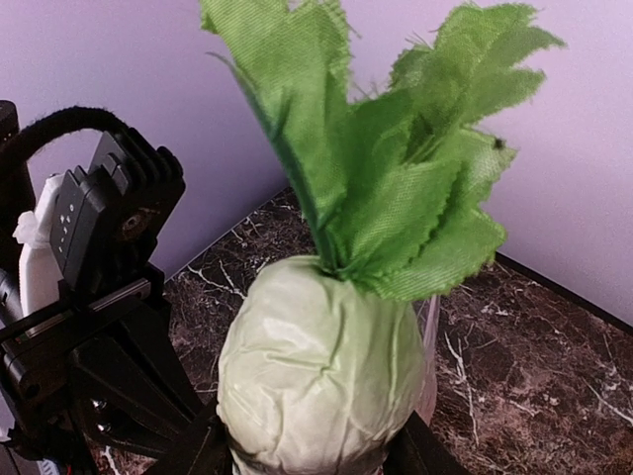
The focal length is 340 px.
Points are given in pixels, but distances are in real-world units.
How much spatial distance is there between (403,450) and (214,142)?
649 mm

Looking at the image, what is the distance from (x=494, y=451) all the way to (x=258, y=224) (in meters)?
0.577

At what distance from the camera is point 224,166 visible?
677mm

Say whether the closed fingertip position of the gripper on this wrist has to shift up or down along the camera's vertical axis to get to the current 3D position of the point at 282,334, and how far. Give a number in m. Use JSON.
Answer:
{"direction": "up", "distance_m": 0.033}

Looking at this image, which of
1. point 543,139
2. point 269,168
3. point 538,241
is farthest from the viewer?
point 269,168

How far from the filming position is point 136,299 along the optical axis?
0.144m

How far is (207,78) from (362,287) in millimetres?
617

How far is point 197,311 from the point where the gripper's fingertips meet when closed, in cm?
51.3

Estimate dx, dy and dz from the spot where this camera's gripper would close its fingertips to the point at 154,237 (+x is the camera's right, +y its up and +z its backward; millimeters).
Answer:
(-55, 52, -20)

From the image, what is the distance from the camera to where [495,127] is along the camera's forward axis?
0.412 metres

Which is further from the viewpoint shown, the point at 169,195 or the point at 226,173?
the point at 226,173

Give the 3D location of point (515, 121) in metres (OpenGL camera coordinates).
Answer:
(0.283, 0.159, -0.382)

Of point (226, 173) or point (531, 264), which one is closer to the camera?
point (531, 264)

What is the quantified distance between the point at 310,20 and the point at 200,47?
59.8 centimetres

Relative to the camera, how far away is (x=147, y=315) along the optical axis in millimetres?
139

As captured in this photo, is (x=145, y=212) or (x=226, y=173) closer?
(x=145, y=212)

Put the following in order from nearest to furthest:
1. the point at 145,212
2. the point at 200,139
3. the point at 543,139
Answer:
the point at 145,212 < the point at 543,139 < the point at 200,139

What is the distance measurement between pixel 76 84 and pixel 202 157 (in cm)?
28.5

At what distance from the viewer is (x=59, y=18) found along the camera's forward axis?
0.334m

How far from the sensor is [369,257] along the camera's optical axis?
6.5 centimetres

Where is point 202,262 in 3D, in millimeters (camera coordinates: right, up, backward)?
(-207, -48, -645)

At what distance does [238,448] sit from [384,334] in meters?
0.044

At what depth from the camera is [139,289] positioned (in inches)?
6.11

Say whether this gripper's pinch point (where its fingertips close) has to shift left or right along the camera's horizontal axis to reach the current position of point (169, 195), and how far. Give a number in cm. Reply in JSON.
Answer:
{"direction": "left", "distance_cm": 4.3}

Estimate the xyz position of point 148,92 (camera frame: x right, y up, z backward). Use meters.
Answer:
(-0.271, 0.249, -0.500)

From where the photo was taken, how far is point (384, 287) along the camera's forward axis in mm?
66

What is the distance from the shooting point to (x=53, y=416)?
113 millimetres
